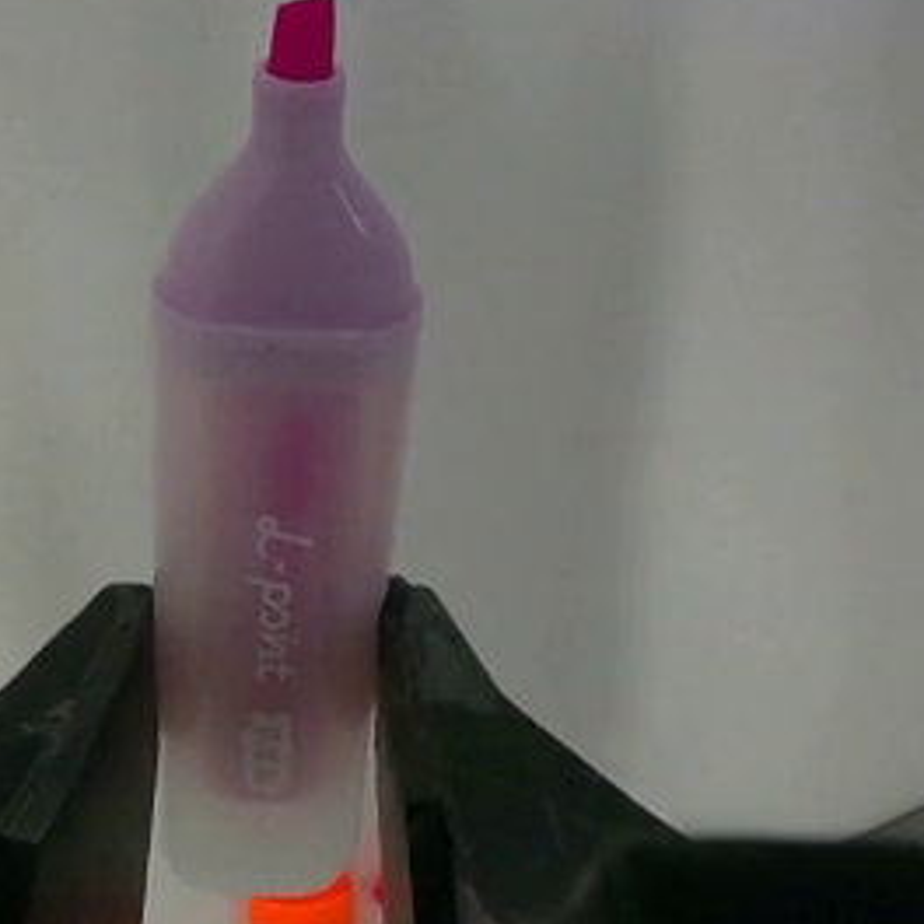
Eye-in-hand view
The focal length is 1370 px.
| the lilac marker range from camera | 4 inches |
